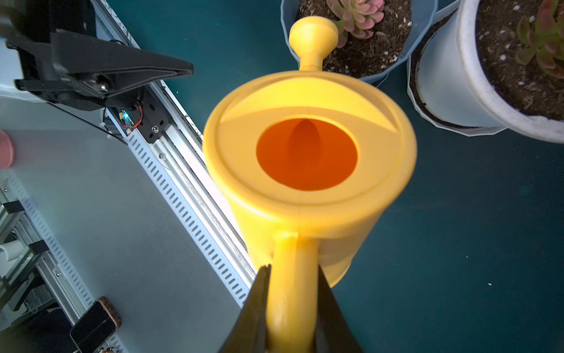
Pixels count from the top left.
Q1. Camera-to-spot at pixel 118,326 range? Report lengths in cm.
A1. 46.5cm

Q2. Tell me the distance from the viewpoint to the spot at pixel 320,18. Report lengths in cm.
A2. 14.3cm

Q3. How far does the spot at pixel 348,33 lie from the point of view of this shot? Report lengths in cm.
A3. 22.0cm

Q4. Of the two, the spot at pixel 367,306 and the spot at pixel 84,176, which is closest to the camera?
A4. The spot at pixel 367,306

Q5. What's the spatial distance between the spot at pixel 367,306 and the spot at pixel 118,326? Report lengths in cm.
A5. 56.2cm

Q6. Give me the range from the camera to the spot at pixel 167,263. Report lengths in cm.
A6. 42.3cm

Q7. How far away does the spot at pixel 112,17 sit from the point where this was shot? Report lengths in cm.
A7. 39.7cm

Q8. What distance is there between the spot at pixel 320,18 and the spot at pixel 348,33? Report lengths in cm.
A8. 9.8cm

